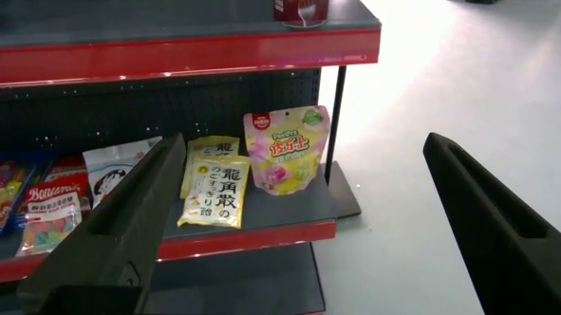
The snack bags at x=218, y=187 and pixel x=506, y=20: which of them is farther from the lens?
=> Pixel x=506, y=20
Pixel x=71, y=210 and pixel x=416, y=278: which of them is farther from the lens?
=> Pixel x=416, y=278
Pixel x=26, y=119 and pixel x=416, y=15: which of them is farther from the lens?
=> Pixel x=416, y=15
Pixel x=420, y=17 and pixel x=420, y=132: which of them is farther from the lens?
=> Pixel x=420, y=17
